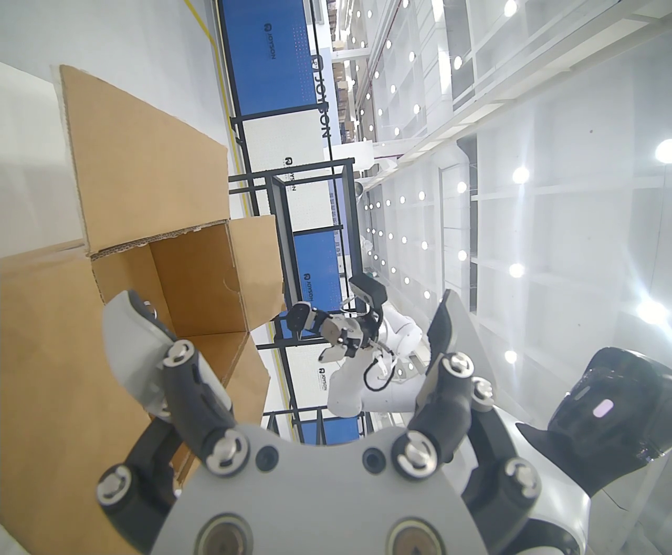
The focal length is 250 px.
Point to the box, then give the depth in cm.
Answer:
(147, 153), 21.3 cm

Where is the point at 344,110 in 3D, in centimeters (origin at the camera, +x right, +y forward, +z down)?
(65.7, 690.2, -481.1)

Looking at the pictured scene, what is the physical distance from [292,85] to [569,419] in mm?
3530

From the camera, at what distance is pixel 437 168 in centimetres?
562.2

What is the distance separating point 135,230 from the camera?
20.5 cm

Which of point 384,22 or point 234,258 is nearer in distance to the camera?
point 234,258

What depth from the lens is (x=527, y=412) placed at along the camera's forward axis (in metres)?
4.044

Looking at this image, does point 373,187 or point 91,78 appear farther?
point 373,187

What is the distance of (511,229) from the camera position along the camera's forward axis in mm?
4083

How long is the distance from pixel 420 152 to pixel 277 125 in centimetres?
408.8

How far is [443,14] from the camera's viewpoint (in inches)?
164.62

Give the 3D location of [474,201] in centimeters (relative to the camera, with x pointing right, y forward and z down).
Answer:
(303.6, 486.8, -158.9)

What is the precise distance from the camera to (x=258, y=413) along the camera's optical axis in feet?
1.466

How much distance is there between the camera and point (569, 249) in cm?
327.0

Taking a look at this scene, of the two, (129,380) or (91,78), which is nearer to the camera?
(129,380)

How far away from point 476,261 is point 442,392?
5.697m

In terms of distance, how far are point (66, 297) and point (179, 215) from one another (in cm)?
15.4

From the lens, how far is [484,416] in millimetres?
79
